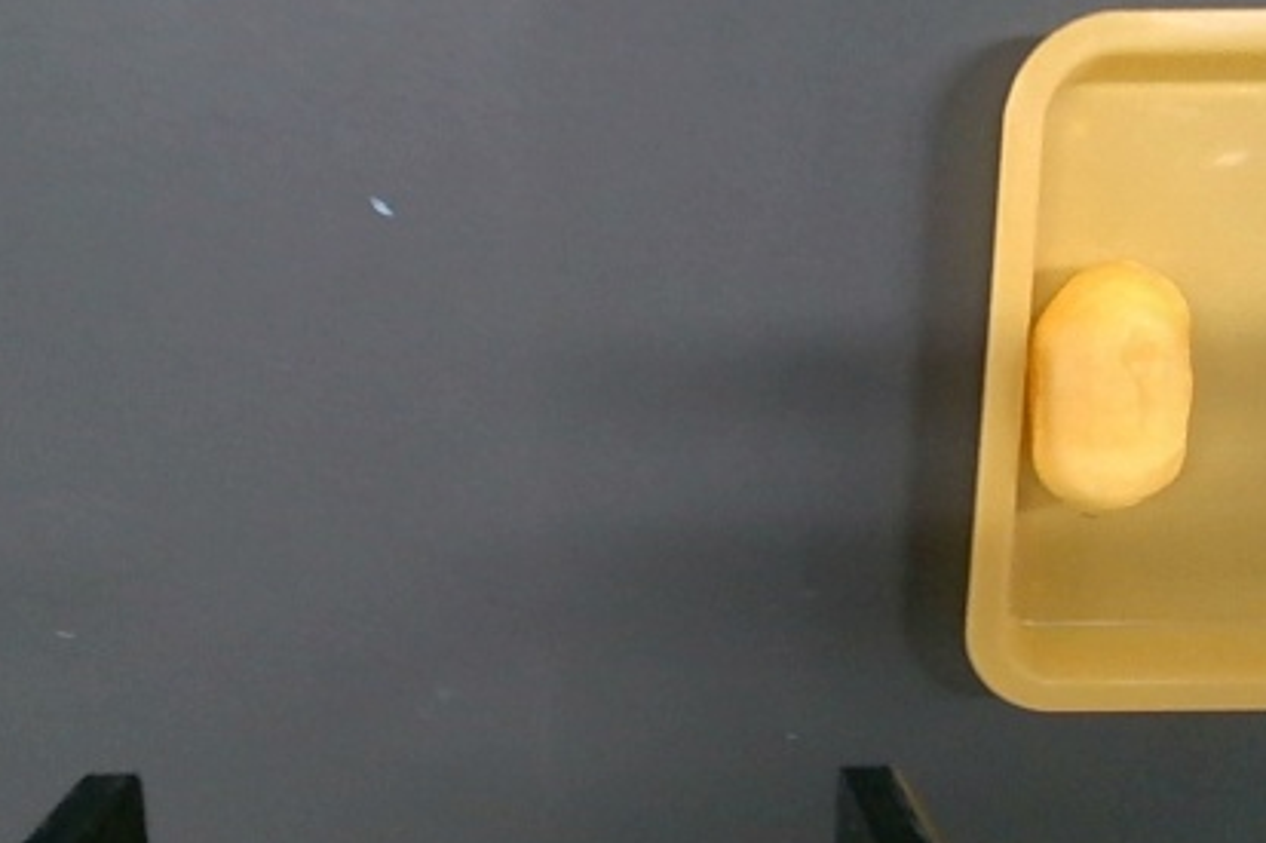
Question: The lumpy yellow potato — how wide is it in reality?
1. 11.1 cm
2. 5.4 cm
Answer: 2. 5.4 cm

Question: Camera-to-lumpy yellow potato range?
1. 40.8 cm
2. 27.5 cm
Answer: 1. 40.8 cm

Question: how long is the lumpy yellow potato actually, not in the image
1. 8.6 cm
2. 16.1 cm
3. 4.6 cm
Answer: 1. 8.6 cm

